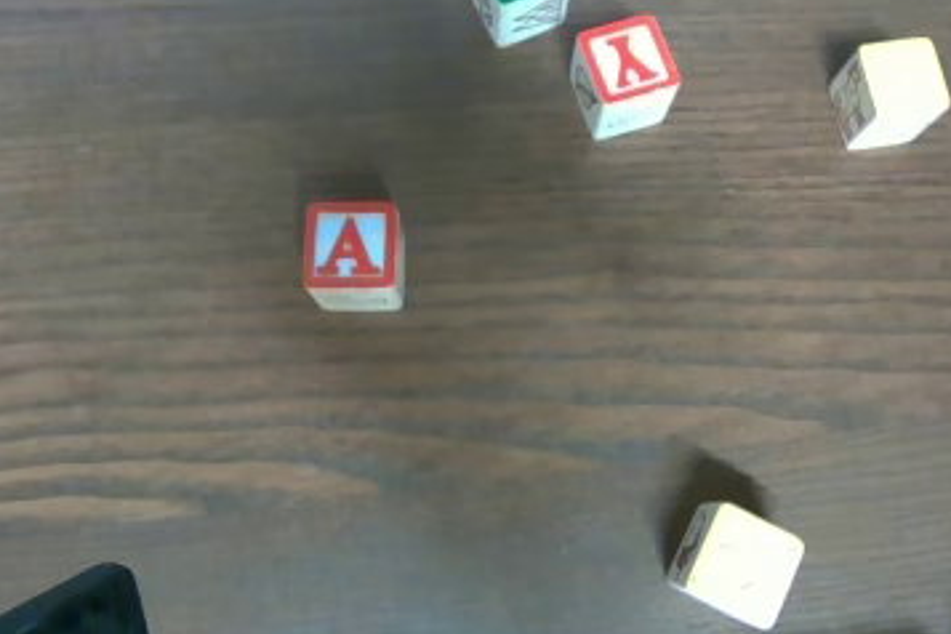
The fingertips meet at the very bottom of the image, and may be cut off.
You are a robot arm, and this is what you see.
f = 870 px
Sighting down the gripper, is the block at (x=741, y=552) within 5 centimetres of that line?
No.
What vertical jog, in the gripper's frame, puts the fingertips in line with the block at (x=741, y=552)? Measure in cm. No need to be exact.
Down: 12 centimetres.
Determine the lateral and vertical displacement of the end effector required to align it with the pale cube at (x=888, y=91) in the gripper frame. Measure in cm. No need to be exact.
Right: 12 centimetres, up: 0 centimetres.
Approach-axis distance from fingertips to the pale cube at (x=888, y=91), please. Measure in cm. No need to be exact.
Approximately 25 centimetres.
